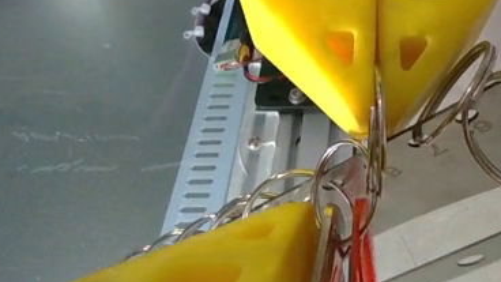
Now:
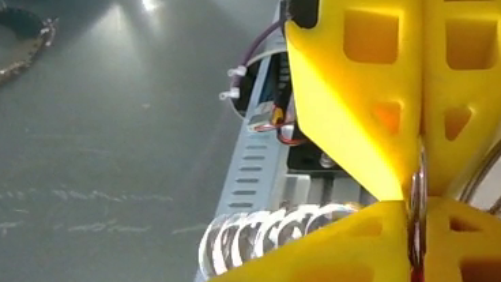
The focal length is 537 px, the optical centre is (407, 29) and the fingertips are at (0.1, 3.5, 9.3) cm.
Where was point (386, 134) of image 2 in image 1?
[339, 66]
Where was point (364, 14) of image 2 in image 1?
out of view
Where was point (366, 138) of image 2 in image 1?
[319, 70]
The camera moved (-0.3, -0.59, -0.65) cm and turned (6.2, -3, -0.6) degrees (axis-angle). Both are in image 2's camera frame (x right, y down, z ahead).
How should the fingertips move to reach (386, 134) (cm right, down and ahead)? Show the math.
In image 1: (339, 66)
Lens distortion: small
Without the rotation = (339, 66) rotated by (-6.2, 3, 0.6) degrees = (366, 124)
Parallax in x = 366 - 386 = -20 px
Pixels from centre = 366 - 407 = -41 px
Depth = (focal length · move right - pixels from centre · move ahead) / parallax = (537 · (-0.3) - (-41) · (-0.65)) / (-20) = (-161.1 - 26.65) / (-20) = -187.75 / (-20) = 9.4 cm
Right of the camera = (x - centre x) · depth / focal length = (386 - 407) · 9.4 / 537 = -0.4 cm
Down from the camera = (y - centre y) · depth / focal length = (134 - 29) · 9.4 / 537 = 1.8 cm
Offset = (right, down, depth) - fingertips = (-0.4, 1.8, 9.4) - (0.1, 3.5, 9.3) = (-0.5, -1.7, 0.1) cm
If I closed now, would that point be between the fingertips? maybe
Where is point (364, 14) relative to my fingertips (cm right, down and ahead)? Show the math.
In image 1: out of view, so can't triangulate
Depth by eye ≈ 9.9 cm
Right of the camera = (x - centre x) · depth / focal length = (364 - 407) · 9.9 / 537 = -0.8 cm
Down from the camera = (y - centre y) · depth / focal length = (14 - 29) · 9.9 / 537 = -0.3 cm
Offset = (right, down, depth) - fingertips = (-0.8, -0.3, 9.9) - (0.1, 3.5, 9.3) = (-0.9, -3.8, 0.6) cm
If I closed now, would that point be between the fingertips? no
